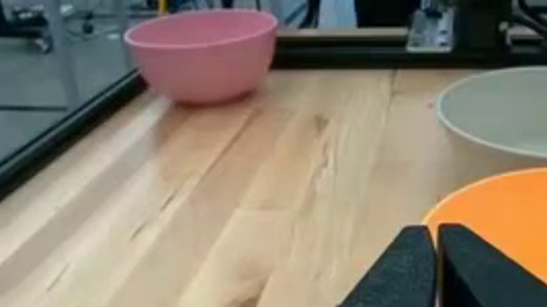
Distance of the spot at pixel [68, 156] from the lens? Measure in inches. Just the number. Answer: 23.8
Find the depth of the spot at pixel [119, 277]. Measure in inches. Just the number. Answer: 16.7
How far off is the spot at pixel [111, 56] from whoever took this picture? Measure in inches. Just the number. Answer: 153.7
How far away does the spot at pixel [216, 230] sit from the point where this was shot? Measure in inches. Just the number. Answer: 18.2
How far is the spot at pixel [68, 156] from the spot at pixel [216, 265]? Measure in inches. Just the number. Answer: 9.3
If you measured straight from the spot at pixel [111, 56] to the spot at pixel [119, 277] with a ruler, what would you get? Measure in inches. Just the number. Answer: 142.7
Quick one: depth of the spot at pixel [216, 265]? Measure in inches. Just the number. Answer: 16.7
